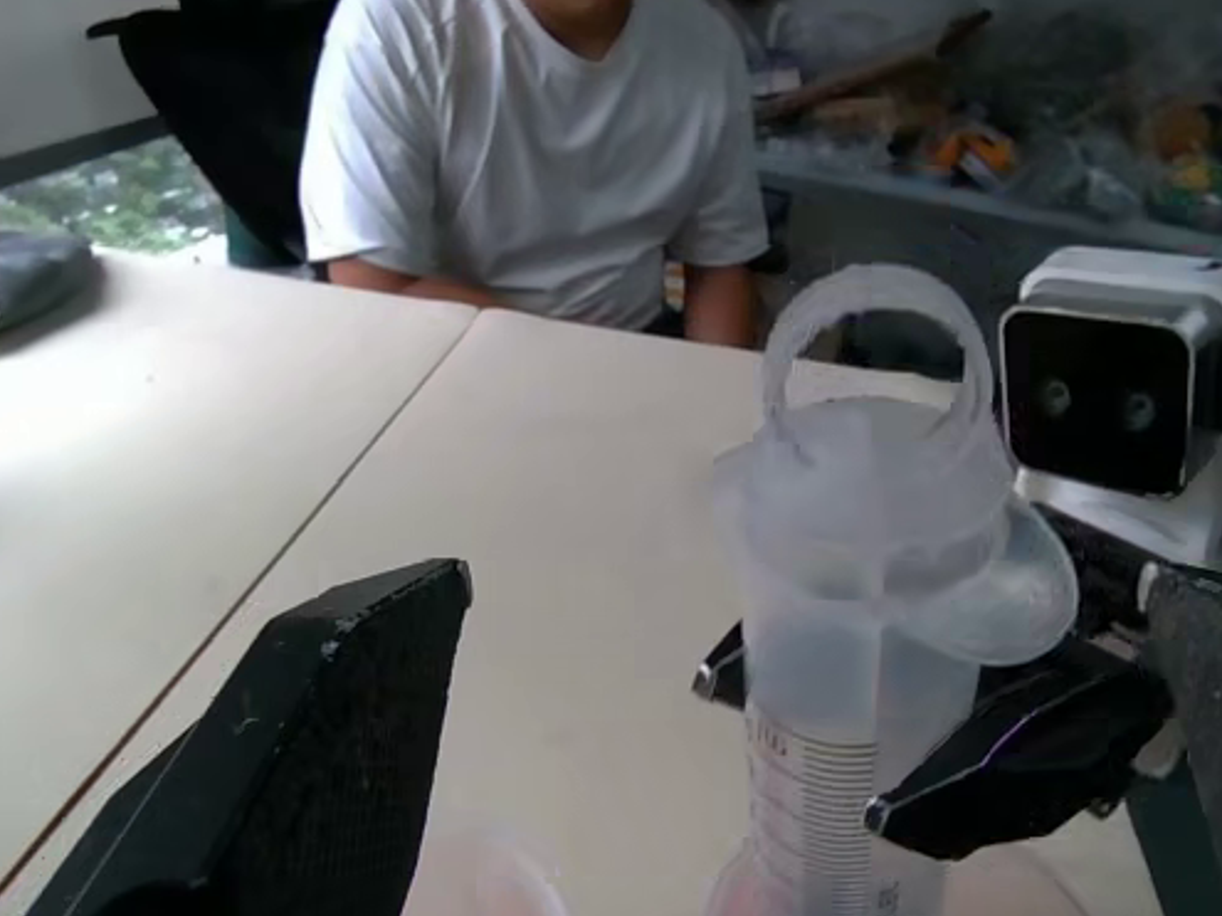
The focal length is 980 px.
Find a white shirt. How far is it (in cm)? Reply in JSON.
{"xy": [485, 156], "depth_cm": 93.0}
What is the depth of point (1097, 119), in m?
1.465
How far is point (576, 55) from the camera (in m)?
0.925
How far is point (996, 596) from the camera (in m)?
0.138
